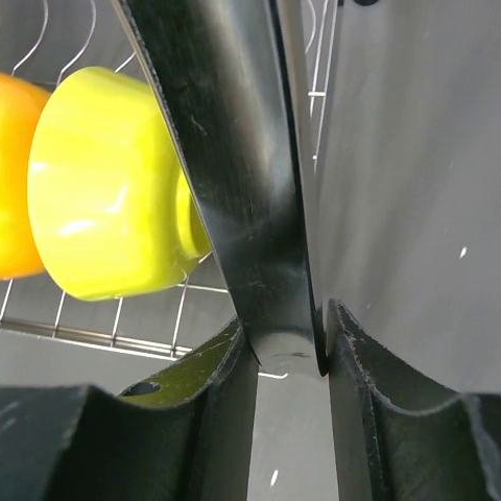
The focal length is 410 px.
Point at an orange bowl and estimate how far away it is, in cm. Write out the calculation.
Pixel: (5, 104)
Endpoints: (9, 76), (9, 277)
Apparent size = 277 - 76 = 201 px
True size ≈ 9.2 cm
Distance = focal length × true size / apparent size = 410 × 9.2 / 201 = 18.8 cm
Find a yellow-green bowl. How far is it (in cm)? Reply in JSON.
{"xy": [119, 230], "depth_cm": 15.0}
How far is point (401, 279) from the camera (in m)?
0.26
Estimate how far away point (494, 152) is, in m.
0.27
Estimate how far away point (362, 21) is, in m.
0.30
